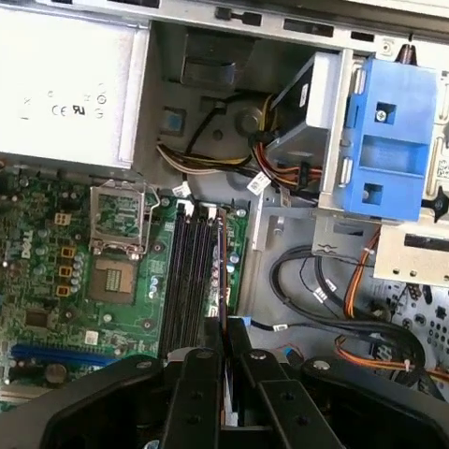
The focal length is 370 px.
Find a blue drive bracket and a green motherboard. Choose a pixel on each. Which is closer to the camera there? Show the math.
Blue drive bracket: at (388, 128), depth ≈ 19.5 cm
Green motherboard: at (64, 296), depth ≈ 35.0 cm
Compare the depths: 19.5 < 35.0
Answer: blue drive bracket
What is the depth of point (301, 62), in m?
0.23
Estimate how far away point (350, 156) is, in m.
0.20
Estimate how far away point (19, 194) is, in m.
0.34
